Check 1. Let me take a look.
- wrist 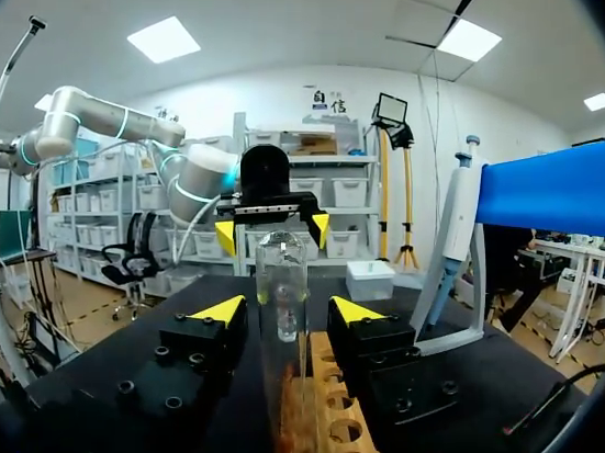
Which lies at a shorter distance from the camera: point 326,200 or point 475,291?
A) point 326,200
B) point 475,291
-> B
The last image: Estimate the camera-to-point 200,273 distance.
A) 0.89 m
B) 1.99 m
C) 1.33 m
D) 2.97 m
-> B
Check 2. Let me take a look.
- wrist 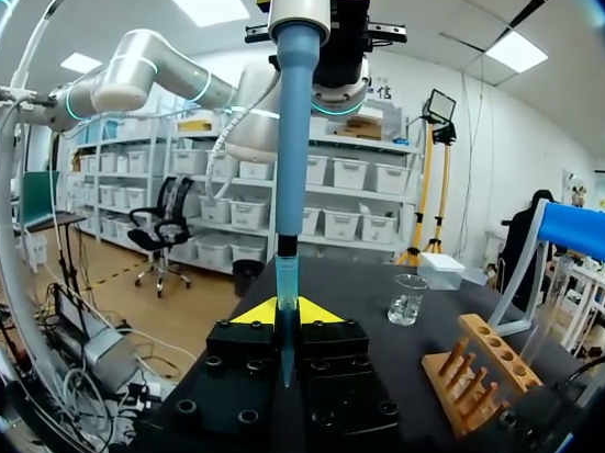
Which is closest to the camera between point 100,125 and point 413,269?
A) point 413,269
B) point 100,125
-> A
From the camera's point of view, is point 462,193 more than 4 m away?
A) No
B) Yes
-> A
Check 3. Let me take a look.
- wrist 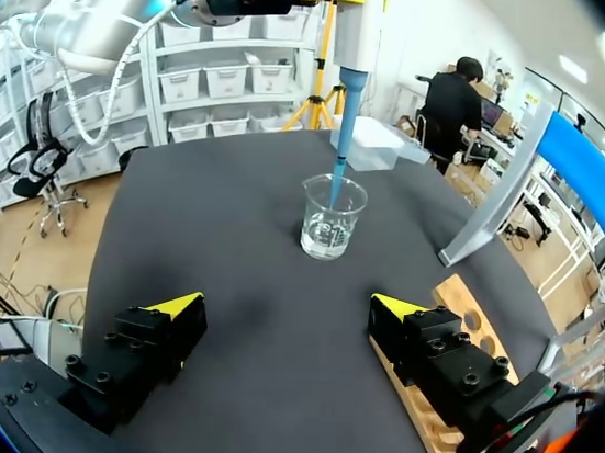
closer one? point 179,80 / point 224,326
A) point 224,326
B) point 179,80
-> A
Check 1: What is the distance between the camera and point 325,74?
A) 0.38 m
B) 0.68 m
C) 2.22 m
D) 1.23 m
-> C
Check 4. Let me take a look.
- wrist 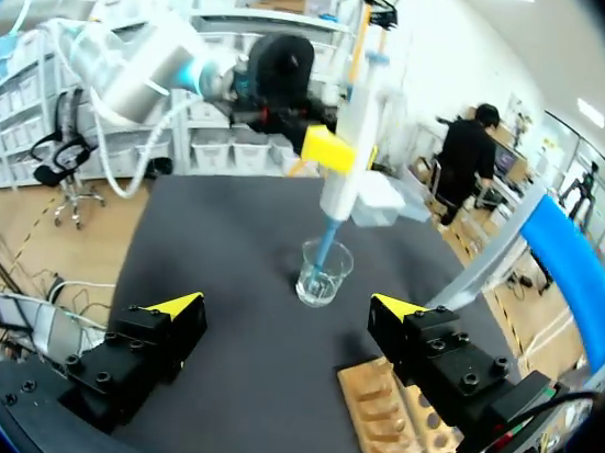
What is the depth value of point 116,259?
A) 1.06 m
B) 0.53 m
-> A
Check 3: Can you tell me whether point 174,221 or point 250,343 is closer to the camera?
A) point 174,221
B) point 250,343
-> B
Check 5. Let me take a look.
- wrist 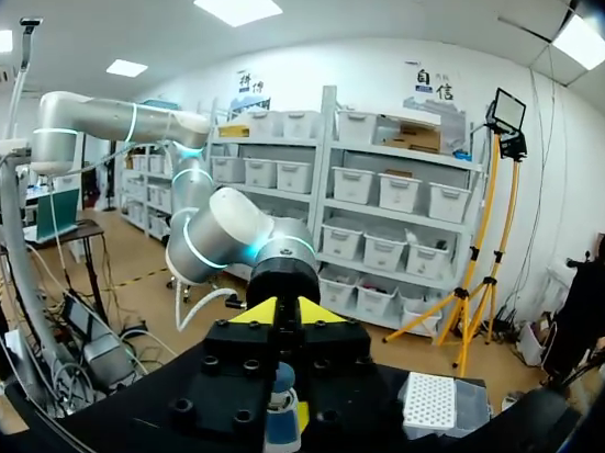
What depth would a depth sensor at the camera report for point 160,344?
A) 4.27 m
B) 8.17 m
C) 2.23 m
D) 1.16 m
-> D
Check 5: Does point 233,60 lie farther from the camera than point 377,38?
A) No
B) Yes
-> B
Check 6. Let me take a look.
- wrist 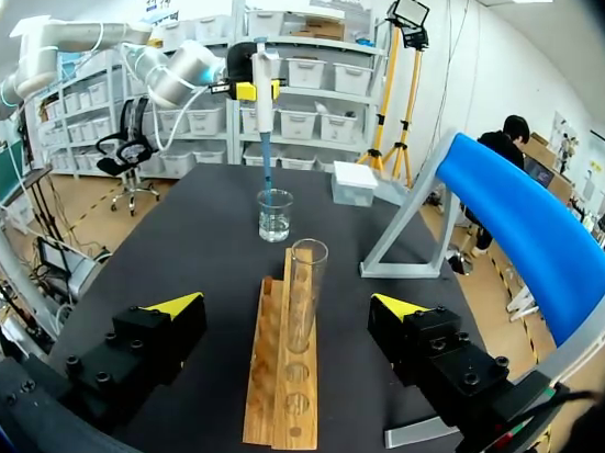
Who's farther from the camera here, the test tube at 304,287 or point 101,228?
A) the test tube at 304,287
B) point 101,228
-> B
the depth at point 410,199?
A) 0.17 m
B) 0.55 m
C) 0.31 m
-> C
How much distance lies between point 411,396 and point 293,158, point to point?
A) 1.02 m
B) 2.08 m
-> B
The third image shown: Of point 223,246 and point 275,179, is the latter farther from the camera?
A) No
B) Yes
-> B
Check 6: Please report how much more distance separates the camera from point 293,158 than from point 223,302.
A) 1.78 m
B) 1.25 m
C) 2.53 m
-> A
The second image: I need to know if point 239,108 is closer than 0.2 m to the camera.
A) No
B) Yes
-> A
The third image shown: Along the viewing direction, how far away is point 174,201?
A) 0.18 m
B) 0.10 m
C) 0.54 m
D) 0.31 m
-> D
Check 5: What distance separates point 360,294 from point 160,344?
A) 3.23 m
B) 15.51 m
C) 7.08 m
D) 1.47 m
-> D
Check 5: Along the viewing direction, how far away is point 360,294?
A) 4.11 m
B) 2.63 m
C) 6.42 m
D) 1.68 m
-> D
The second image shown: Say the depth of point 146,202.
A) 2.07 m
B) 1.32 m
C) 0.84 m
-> A
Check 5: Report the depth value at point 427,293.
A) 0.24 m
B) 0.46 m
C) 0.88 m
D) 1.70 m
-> D
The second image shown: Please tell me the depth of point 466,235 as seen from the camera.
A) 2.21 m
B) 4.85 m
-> A
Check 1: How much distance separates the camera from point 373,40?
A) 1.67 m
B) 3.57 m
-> A
